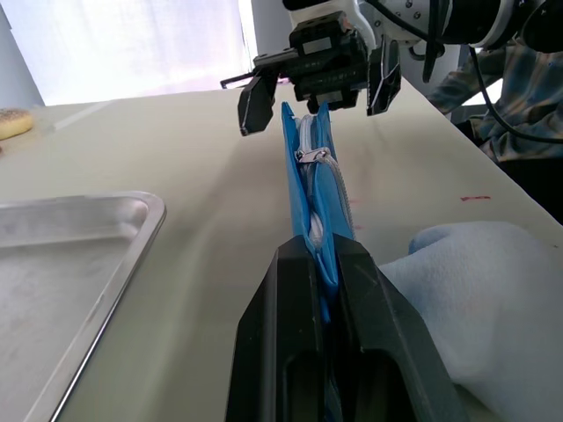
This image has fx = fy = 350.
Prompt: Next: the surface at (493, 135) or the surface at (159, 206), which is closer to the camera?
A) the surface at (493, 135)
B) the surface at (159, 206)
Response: B

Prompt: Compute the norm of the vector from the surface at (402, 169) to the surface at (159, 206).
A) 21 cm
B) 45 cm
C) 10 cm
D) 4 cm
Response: A

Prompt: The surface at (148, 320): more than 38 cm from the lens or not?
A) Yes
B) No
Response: B

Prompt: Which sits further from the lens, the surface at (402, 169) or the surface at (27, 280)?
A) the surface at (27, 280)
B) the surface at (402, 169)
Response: B

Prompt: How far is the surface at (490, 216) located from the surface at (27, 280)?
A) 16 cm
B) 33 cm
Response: B

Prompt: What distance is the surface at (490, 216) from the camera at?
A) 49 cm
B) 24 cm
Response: B

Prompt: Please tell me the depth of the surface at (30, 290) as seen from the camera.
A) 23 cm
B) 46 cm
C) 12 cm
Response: A

